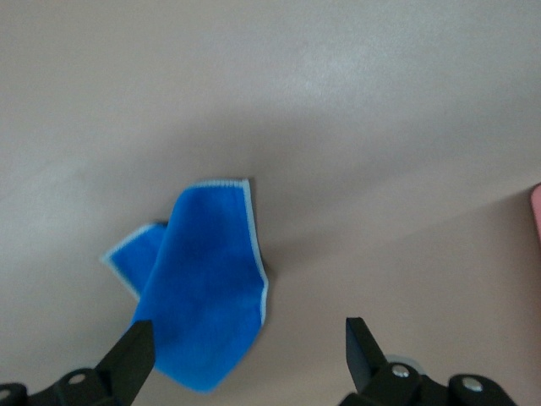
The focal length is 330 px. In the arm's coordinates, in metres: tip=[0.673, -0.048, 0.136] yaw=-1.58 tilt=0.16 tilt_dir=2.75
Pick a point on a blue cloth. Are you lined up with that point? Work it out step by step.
Blue cloth: at (194, 271)
Spot straight below the gripper: (268, 227)
Error right in the image ≈ -0.067 m
Error up in the image ≈ -0.037 m
Image right, in the arm's axes = (cos(yaw), sin(yaw)) = (cos(-1.58), sin(-1.58)) = (-0.009, -1.000)
Image up, in the arm's axes = (-sin(yaw), cos(yaw)) = (1.000, -0.009)
Move = error right · image right + error up · image up = -0.067 · (-0.009, -1.000) + (-0.037) · (1.000, -0.009) = (-0.036, 0.067) m
Target = tip + move = (0.673, -0.048) + (-0.036, 0.067) = (0.637, 0.019) m
Length of the move = √((-0.036)² + 0.067²) = 0.076 m
Lined up (within 0.02 m)? 0.076 ≥ 0.02, so no
